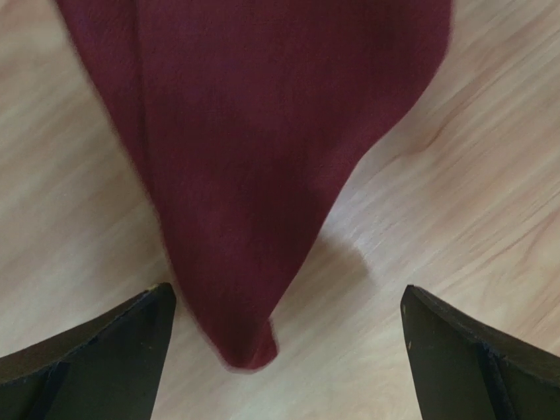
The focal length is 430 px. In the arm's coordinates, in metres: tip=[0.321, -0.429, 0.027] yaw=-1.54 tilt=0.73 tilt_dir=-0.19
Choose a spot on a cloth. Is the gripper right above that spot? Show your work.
Cloth: at (255, 90)
Spot straight below the gripper: (281, 286)
Gap right in the picture ≈ -0.010 m
Gap up in the picture ≈ 0.070 m
Picture right, in the arm's axes = (cos(yaw), sin(yaw)) = (cos(-1.54), sin(-1.54)) = (0.031, -1.000)
Picture up, in the arm's axes = (-sin(yaw), cos(yaw)) = (1.000, 0.031)
Move = gap right · picture right + gap up · picture up = -0.010 · (0.031, -1.000) + 0.070 · (1.000, 0.031) = (0.070, 0.012) m
Goal = tip + move = (0.321, -0.429) + (0.070, 0.012) = (0.391, -0.417) m
Distance to move = √(0.070² + 0.012²) = 0.071 m
Lined up (within 0.02 m)? 0.071 ≥ 0.02, so no
